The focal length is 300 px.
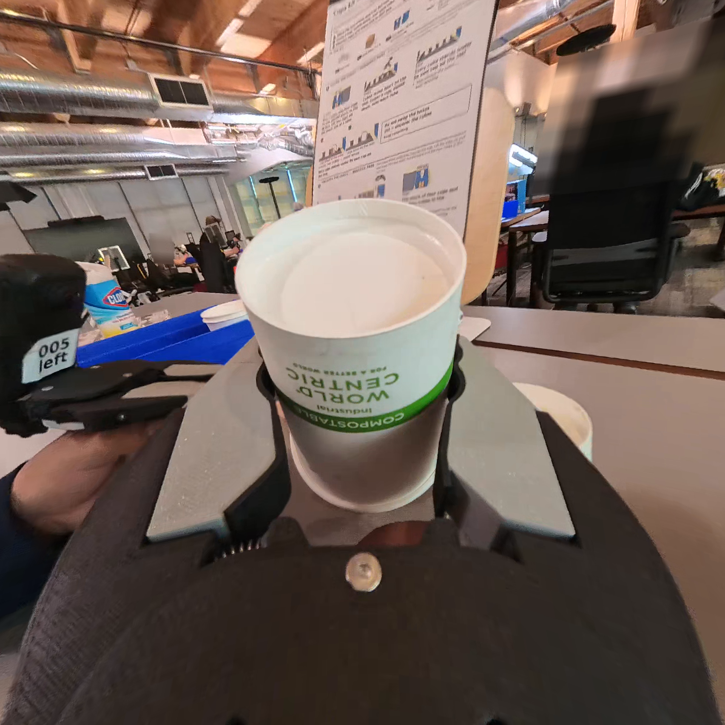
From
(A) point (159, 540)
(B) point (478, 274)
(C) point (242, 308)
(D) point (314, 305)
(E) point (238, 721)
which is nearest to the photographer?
(E) point (238, 721)

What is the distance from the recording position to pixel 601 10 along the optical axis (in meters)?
4.622

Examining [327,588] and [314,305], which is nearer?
[327,588]

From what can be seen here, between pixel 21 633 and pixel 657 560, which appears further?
pixel 21 633

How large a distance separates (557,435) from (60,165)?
7.708 meters

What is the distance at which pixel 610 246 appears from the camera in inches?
56.02

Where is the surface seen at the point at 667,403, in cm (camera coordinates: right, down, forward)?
(29.2, 3.9, 29.2)

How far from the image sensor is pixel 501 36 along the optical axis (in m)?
3.960

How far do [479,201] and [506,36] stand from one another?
569.7cm

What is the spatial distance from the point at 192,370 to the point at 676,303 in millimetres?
3032

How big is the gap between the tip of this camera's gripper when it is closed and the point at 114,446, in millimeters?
190

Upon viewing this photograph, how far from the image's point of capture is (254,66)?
4.843 metres

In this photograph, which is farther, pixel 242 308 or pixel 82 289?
pixel 242 308

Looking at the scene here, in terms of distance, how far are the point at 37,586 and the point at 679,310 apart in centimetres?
301.9

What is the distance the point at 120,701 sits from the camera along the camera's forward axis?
0.037 m

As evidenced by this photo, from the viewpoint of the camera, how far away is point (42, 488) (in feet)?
0.664

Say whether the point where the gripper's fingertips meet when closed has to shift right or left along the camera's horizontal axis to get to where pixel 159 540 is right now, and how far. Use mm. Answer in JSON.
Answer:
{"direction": "left", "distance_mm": 38}

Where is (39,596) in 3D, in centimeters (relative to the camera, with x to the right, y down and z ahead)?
(-24.3, 17.6, 22.9)

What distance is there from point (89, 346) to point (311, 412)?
63.6cm

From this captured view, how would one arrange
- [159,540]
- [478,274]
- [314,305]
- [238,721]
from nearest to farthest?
1. [238,721]
2. [159,540]
3. [314,305]
4. [478,274]

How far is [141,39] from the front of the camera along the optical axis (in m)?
2.977

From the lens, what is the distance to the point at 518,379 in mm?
375

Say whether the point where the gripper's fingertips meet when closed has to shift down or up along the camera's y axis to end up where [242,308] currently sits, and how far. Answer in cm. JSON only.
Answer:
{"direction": "up", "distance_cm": 7.2}

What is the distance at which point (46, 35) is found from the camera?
10.811ft

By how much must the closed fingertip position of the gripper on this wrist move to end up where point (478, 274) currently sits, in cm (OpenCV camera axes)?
(13.5, -8.7, 19.9)

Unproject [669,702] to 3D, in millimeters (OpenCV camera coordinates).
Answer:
(41, 45, 41)

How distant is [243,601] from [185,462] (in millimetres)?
37
